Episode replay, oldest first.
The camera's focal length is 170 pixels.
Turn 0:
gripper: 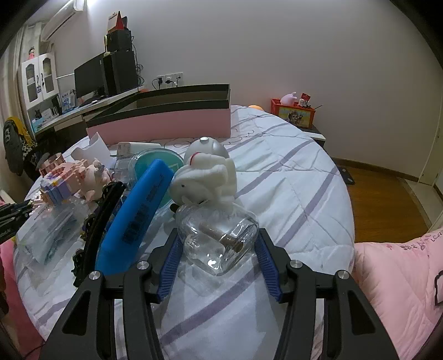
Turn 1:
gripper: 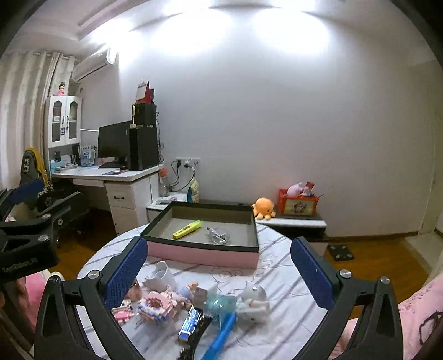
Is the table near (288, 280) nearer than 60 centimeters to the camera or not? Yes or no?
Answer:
Yes.
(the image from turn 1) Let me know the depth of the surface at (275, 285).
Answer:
29.1 centimeters.
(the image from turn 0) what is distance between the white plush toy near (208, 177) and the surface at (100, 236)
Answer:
9.1 centimeters.
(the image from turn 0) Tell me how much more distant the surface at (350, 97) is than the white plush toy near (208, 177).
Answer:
89.9 centimeters.
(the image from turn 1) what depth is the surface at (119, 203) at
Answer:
119.4 centimeters.
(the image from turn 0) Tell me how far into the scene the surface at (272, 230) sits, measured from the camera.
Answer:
12.0 centimeters.
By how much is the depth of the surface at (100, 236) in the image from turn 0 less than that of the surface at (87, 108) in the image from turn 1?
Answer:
151.7 centimeters.
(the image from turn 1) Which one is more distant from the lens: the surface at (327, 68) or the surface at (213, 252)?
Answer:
The surface at (327, 68).
